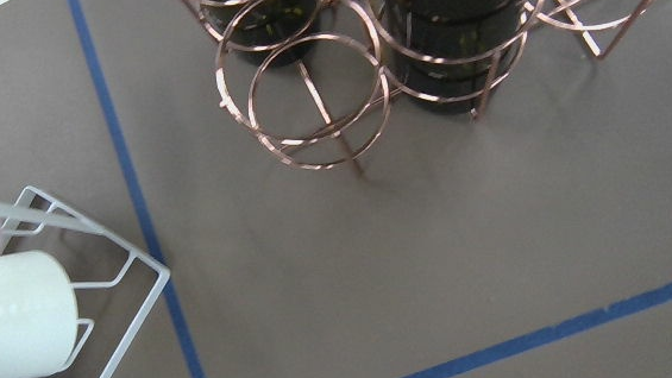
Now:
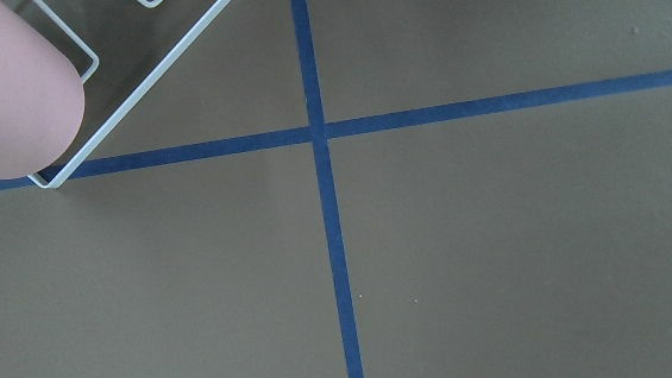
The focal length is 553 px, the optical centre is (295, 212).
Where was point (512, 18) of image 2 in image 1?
[370, 310]
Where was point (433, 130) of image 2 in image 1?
out of view
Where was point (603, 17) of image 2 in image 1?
[456, 290]
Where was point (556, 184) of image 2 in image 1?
out of view
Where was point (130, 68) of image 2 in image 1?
out of view
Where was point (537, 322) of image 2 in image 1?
out of view
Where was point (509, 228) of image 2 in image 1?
out of view
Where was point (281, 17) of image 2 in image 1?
[172, 350]
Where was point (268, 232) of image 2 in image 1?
out of view
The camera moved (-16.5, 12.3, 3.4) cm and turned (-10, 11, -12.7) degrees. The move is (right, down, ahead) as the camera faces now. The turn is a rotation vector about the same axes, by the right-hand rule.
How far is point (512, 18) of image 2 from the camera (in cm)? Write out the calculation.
In image 1: (370, 310)
Lens distortion: small
Without the rotation = (370, 310) rotated by (10, -11, 12.7) degrees = (251, 215)
Shift in x = 251 - 512 = -261 px
Pixels from centre = 251 - 295 = -44 px
Depth = (focal length * move right - pixels from centre * move ahead) / shift = (553 * (-16.5) - (-44) * 3.4) / (-261) = (-9124.5 - (-149.6)) / (-261) = -8974.9 / (-261) = 34.4 cm
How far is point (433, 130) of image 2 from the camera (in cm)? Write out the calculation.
In image 1: out of view, so can't triangulate
Depth ~ 34.8 cm
